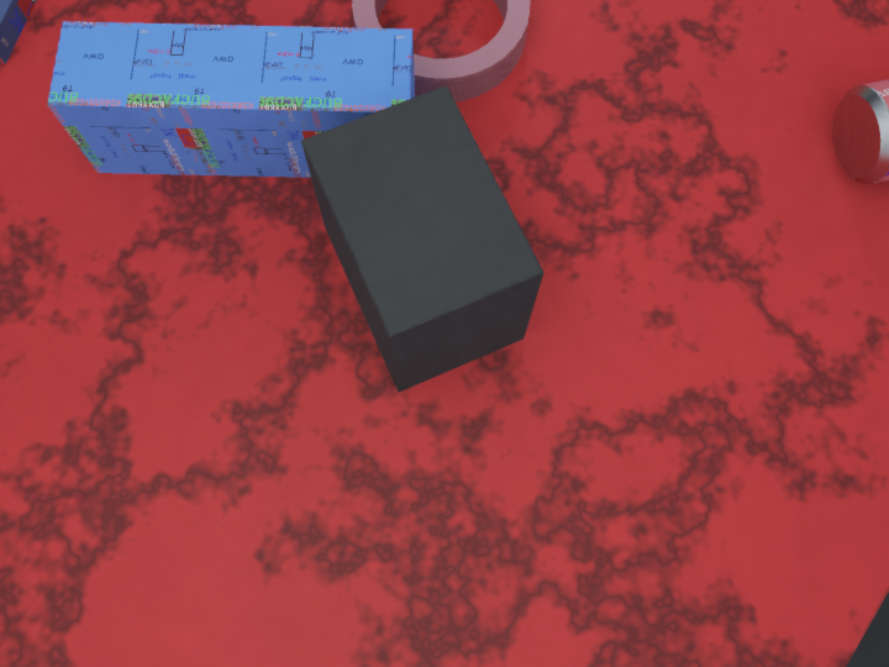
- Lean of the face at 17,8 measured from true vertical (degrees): 0
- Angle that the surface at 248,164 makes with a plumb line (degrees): 0
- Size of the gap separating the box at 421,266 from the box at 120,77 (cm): 0.8
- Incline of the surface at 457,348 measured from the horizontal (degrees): 90
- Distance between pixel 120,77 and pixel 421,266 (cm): 18.7
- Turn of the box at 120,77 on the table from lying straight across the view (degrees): 1
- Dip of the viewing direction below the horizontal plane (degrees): 71
